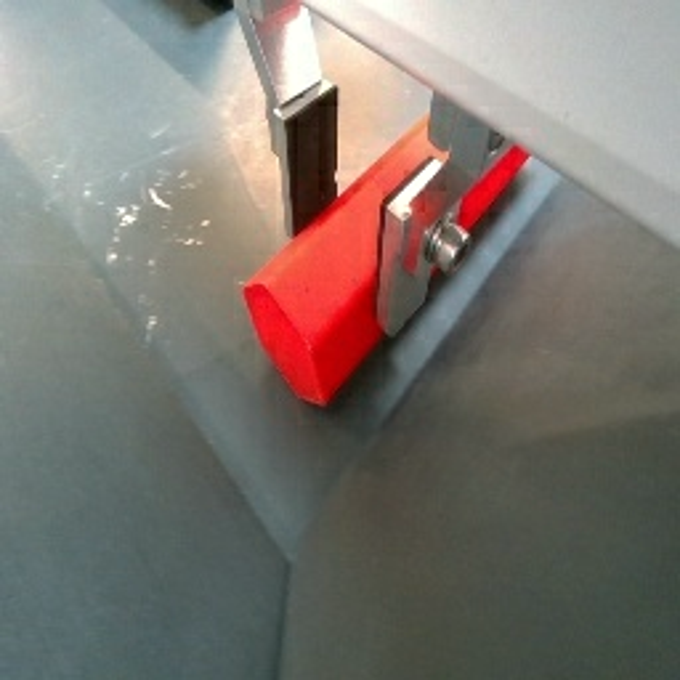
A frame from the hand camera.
estimated depth of point (107, 91) - 223mm
camera depth of point (253, 70) - 234mm
sensor-to-point (264, 158) distance - 205mm
true distance point (264, 158) to point (258, 367) - 89mm
point (428, 351) distance from lens - 163mm
